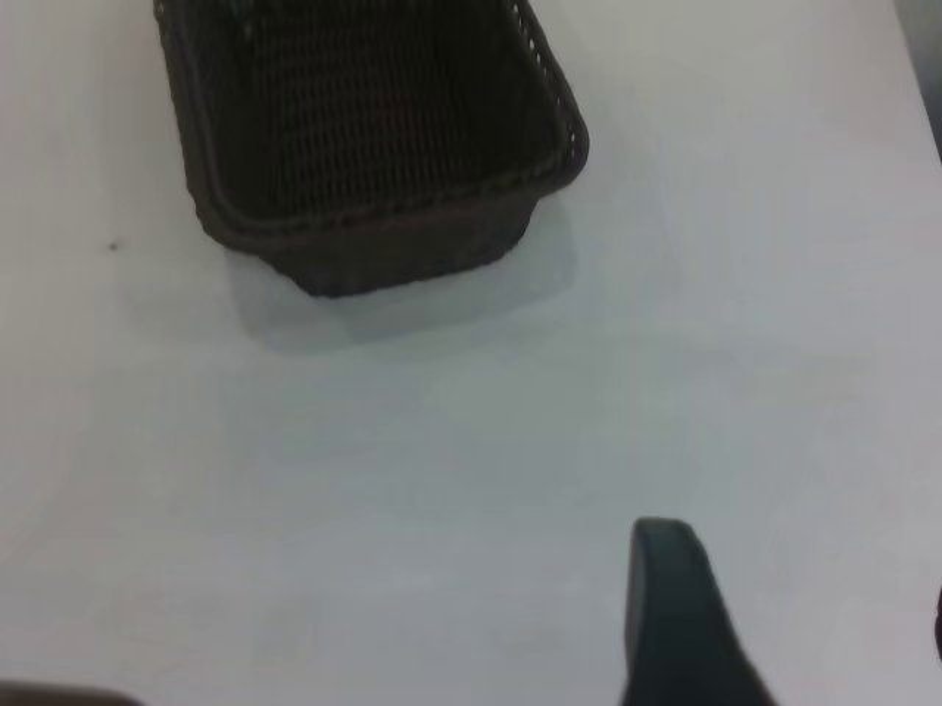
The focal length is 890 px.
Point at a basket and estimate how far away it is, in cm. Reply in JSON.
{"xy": [377, 143], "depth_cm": 57.4}
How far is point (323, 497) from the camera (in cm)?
45.6
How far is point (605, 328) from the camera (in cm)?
51.5
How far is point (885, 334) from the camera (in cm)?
51.9
